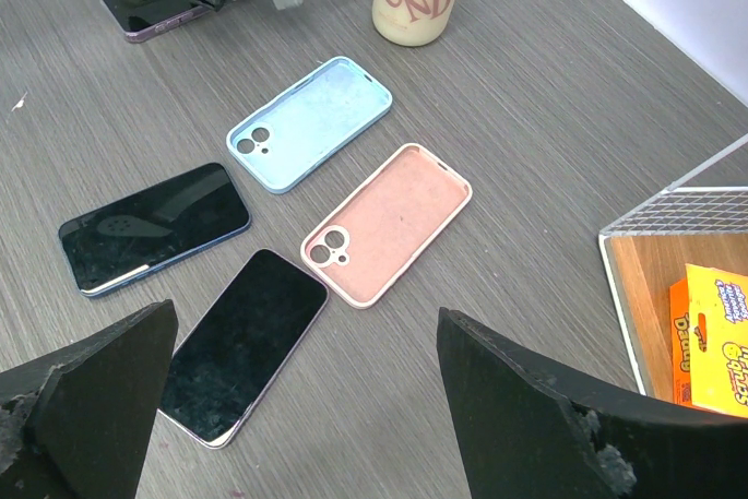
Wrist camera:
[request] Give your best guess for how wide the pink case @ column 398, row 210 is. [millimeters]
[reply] 76 mm
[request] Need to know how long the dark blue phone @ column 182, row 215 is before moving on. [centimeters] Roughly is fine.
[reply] 15 cm
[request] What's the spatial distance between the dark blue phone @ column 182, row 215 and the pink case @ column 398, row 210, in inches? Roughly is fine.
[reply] 7 in
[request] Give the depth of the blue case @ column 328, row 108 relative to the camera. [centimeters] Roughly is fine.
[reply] 44 cm
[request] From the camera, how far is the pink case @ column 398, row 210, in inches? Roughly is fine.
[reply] 16 in
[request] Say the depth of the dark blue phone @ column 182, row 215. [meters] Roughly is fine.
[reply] 0.39 m
